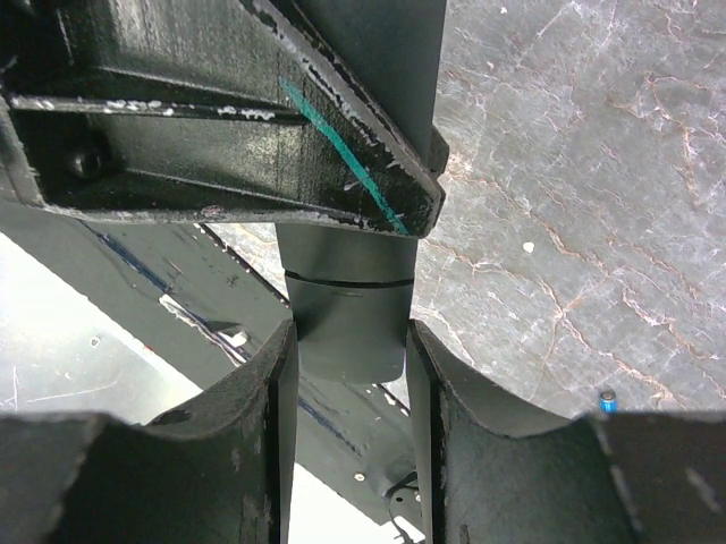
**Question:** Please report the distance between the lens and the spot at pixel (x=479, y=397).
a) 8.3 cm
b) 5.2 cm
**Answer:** a

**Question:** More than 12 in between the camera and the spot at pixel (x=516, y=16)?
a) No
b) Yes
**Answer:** a

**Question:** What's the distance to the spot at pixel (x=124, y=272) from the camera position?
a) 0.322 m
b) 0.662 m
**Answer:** a

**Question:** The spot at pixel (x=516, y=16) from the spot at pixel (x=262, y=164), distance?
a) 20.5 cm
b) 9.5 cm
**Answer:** a

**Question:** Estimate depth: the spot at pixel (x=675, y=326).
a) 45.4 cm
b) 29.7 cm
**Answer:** b

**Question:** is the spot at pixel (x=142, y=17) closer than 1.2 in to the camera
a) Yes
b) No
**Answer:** b

